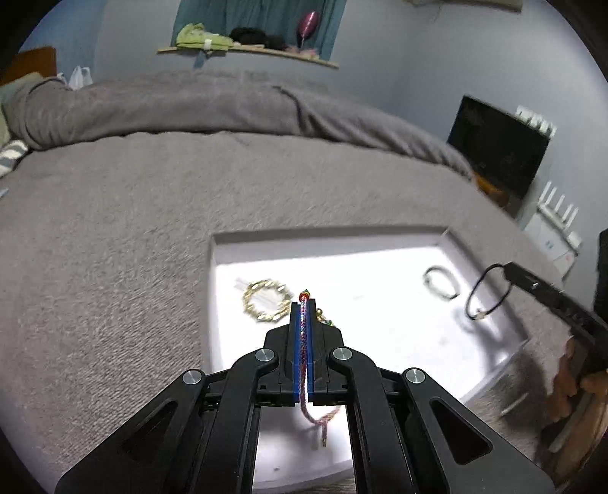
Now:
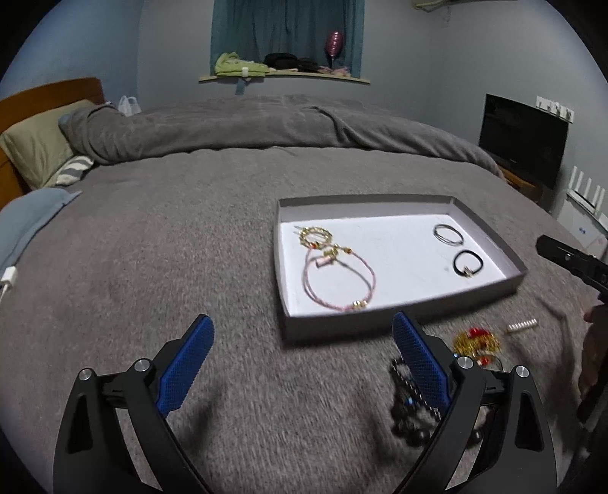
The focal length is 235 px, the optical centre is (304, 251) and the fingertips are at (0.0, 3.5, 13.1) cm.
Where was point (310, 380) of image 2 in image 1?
out of view
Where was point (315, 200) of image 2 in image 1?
[264, 235]
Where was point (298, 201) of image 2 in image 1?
[241, 237]
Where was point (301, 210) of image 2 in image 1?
[244, 248]
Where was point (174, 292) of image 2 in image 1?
[82, 392]
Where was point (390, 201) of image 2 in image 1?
[367, 234]
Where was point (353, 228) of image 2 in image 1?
[318, 276]
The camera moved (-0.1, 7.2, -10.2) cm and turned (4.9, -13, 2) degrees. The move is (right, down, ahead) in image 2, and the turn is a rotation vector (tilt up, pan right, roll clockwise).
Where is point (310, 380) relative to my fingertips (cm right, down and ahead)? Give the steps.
In image 1: out of view, so can't triangulate
Depth by eye ≈ 14.9 cm
Right of the camera ≈ 0.5 cm
Down from the camera ≈ 9.2 cm
Offset = (right, down, depth) - fingertips = (0.5, 9.2, 14.9) - (0.0, 3.5, 13.1) = (0.5, 5.7, 1.8) cm
Between the fingers? no
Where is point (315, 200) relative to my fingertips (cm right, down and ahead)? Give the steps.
In image 1: (264, 235)
Lens distortion: small
With the camera's turn undone = (264, 235) rotated by (-4.9, 13, -2) degrees = (318, 256)
Shift in y = 256 - 200 = 56 px
Pixels from centre = 256 - 251 = 5 px
Depth = (focal length × move down - pixels from centre × move ahead) / shift = (235 × 7.2 - 5 × (-10.2)) / 56 = (1692 - (-51)) / 56 = 1743 / 56 = 31.1 cm
Right of the camera ≈ 1.5 cm
Down from the camera ≈ -6.9 cm
Offset = (right, down, depth) - fingertips = (1.5, -6.9, 31.1) - (0.0, 3.5, 13.1) = (1.5, -10.4, 18.0) cm
Between the fingers? no
